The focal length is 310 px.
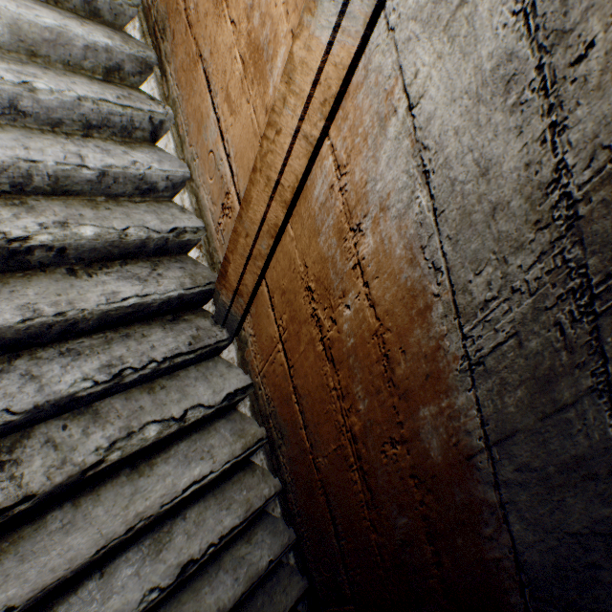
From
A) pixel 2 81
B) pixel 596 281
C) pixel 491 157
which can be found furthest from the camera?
pixel 2 81

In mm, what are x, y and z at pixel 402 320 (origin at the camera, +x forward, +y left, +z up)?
(989, -311, -48)

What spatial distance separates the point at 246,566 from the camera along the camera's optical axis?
1552mm

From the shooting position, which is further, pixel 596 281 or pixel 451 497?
pixel 451 497

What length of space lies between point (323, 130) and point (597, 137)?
0.69m

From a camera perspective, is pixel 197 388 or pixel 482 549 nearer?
pixel 482 549

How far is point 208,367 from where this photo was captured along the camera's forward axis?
5.35 ft

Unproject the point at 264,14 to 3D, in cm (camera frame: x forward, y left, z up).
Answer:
(109, 15, 104)

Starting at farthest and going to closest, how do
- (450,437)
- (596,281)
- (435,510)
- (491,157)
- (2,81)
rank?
(2,81), (435,510), (450,437), (491,157), (596,281)

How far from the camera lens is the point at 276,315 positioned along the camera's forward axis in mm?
1421

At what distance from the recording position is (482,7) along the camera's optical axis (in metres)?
0.68

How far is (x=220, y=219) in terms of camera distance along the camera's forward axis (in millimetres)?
1560

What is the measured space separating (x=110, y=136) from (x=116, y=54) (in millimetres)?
394

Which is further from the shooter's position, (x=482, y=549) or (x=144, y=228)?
(x=144, y=228)

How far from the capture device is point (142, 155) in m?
1.53

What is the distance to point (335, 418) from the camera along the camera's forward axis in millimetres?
1307

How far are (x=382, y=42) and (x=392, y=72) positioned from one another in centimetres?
9

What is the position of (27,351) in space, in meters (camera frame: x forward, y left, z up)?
(1.20, 1.09, -0.18)

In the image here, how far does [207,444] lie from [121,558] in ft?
1.69

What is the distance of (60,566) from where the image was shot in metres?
1.07

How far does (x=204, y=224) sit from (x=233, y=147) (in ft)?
1.53

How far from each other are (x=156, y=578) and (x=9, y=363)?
3.41ft

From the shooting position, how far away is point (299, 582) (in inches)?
68.6
